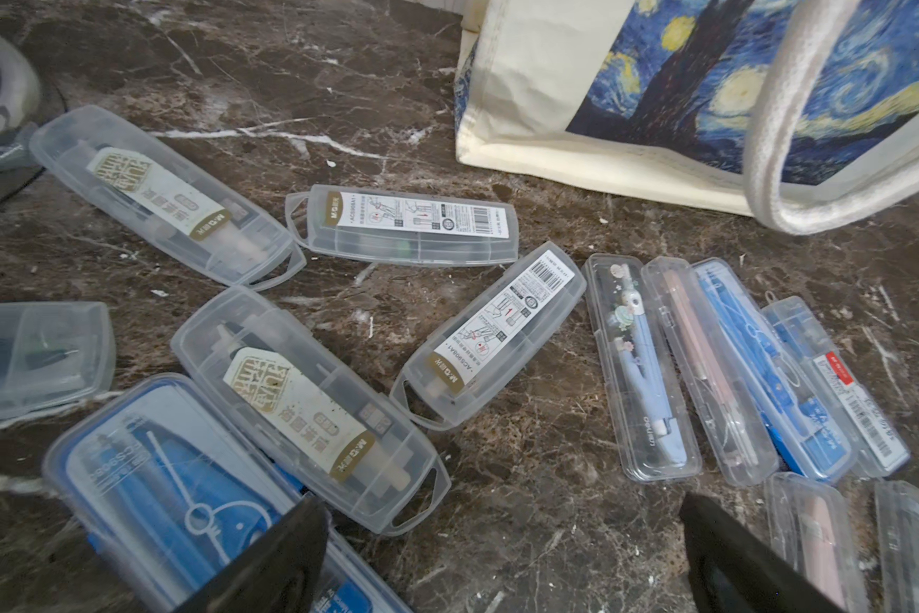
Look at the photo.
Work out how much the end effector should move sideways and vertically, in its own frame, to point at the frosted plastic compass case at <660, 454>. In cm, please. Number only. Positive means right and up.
8.7, -6.4
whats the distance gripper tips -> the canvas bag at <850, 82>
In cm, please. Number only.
28.8
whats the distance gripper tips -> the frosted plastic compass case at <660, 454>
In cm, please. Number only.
13.4
